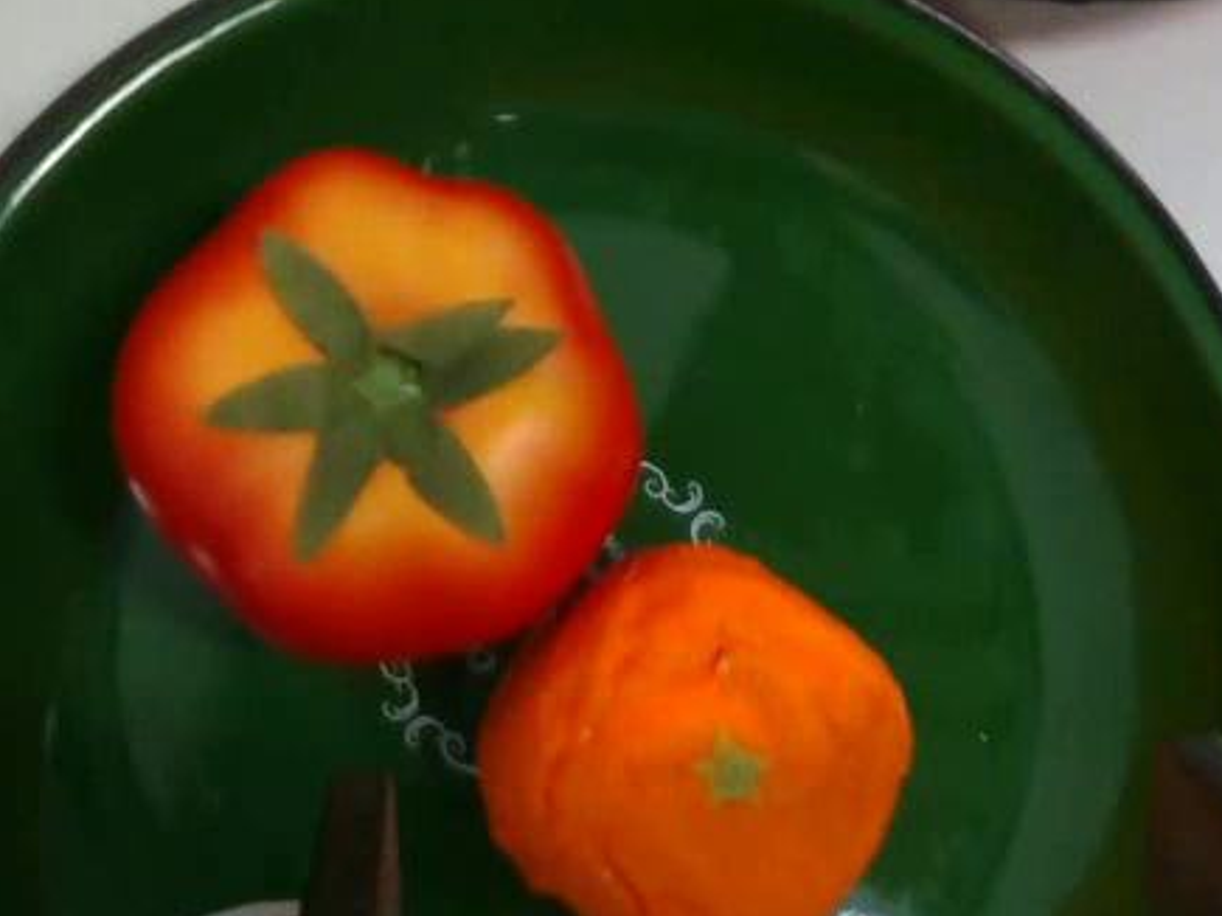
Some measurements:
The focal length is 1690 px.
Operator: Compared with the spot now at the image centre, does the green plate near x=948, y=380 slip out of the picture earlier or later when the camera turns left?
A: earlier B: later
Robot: A
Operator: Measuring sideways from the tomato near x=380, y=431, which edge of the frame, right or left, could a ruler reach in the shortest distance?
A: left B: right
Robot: A
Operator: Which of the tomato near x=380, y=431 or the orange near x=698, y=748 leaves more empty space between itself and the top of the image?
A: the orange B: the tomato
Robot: A
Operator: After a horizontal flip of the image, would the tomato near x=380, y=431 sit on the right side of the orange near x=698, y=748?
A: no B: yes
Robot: B
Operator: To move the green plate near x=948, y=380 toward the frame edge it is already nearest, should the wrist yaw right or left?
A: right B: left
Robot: B
